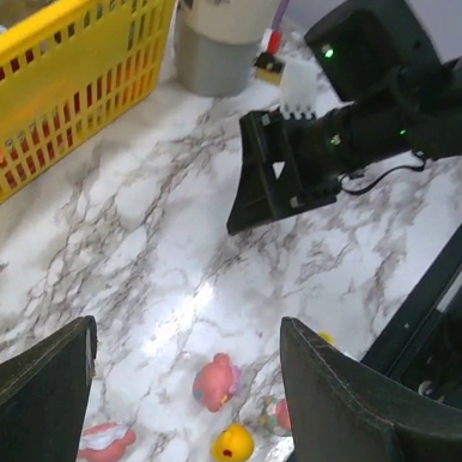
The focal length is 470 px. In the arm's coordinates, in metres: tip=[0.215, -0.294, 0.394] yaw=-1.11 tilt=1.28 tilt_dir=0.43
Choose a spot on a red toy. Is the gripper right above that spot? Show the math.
Red toy: at (103, 444)
Spot straight below the gripper: (154, 429)
Offset right in the picture ≈ -0.047 m
Offset up in the picture ≈ -0.019 m
Picture right, in the arm's axes = (cos(yaw), sin(yaw)) = (cos(-1.11), sin(-1.11)) = (0.445, -0.896)
Picture up, in the arm's axes = (-sin(yaw), cos(yaw)) = (0.896, 0.445)
Move = offset right · picture right + offset up · picture up = -0.047 · (0.445, -0.896) + (-0.019) · (0.896, 0.445) = (-0.038, 0.034) m
New position = tip + move = (0.215, -0.294) + (-0.038, 0.034) = (0.177, -0.260) m
Distance to move = √((-0.038)² + 0.034²) = 0.051 m
Lined up (within 0.02 m)? 0.051 ≥ 0.02, so no
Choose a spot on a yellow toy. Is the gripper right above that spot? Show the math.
Yellow toy: at (233, 444)
Spot straight below the gripper: (154, 429)
Offset right in the picture ≈ 0.074 m
Offset up in the picture ≈ -0.018 m
Picture right, in the arm's axes = (cos(yaw), sin(yaw)) = (cos(-1.11), sin(-1.11)) = (0.445, -0.896)
Picture up, in the arm's axes = (-sin(yaw), cos(yaw)) = (0.896, 0.445)
Move = offset right · picture right + offset up · picture up = 0.074 · (0.445, -0.896) + (-0.018) · (0.896, 0.445) = (0.017, -0.074) m
New position = tip + move = (0.215, -0.294) + (0.017, -0.074) = (0.232, -0.368) m
Distance to move = √(0.017² + (-0.074)²) = 0.076 m
Lined up (within 0.02 m)? 0.076 ≥ 0.02, so no
